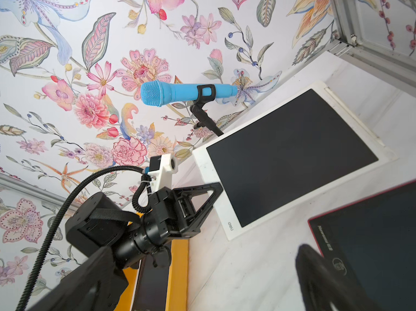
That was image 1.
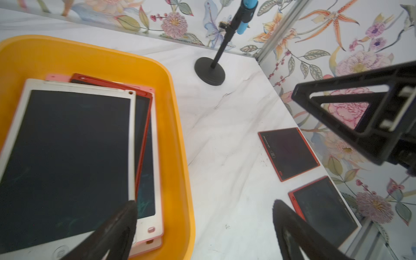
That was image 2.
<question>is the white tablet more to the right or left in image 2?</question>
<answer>Left</answer>
